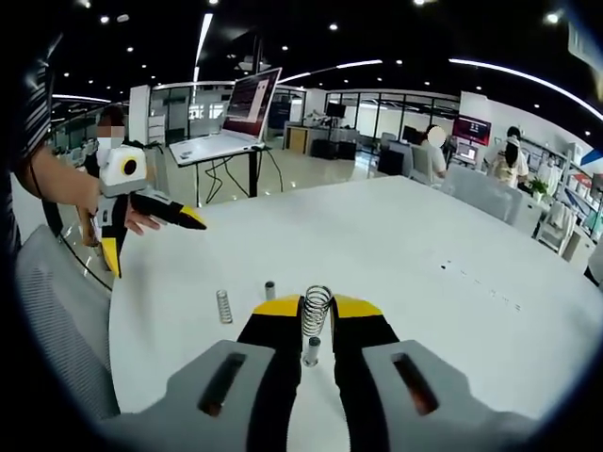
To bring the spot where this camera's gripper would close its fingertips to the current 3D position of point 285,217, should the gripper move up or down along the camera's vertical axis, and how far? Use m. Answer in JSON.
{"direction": "up", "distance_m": 0.059}

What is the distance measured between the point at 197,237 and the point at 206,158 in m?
0.22

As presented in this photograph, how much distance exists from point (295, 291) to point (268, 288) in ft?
0.27

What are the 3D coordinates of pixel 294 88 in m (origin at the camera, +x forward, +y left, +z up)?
(4.955, 0.460, 3.718)

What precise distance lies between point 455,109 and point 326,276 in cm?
566.9

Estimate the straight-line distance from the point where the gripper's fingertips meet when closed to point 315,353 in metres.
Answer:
0.09

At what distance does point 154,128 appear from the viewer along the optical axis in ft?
11.97

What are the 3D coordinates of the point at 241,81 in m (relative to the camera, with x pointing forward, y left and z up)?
(0.657, 0.285, 0.564)

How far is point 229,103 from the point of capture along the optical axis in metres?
0.73

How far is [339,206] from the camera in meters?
0.64

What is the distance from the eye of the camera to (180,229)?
41.4cm

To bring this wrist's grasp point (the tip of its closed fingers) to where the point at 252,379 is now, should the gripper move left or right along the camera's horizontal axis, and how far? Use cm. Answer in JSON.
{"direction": "left", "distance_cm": 2.1}

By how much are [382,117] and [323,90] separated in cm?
192.0

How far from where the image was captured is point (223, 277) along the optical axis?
0.30m

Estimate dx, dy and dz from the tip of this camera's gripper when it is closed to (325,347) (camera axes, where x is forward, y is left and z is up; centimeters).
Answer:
(8.4, -1.5, -10.0)

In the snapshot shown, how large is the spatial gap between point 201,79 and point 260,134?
222.34 inches

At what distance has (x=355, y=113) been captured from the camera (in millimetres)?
5257

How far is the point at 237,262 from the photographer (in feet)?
1.13

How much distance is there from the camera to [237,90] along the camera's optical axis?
0.67 m

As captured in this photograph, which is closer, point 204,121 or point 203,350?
point 203,350

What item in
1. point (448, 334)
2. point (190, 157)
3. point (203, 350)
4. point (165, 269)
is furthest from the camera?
point (190, 157)

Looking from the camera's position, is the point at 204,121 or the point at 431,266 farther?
the point at 204,121

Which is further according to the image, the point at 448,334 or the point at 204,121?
the point at 204,121

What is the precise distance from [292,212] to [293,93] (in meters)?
5.70

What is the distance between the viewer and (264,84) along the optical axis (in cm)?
52.9

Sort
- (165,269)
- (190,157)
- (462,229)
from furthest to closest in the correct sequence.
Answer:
(462,229) > (190,157) > (165,269)

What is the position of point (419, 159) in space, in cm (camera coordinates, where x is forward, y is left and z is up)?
(171.0, -108.1, 56.6)
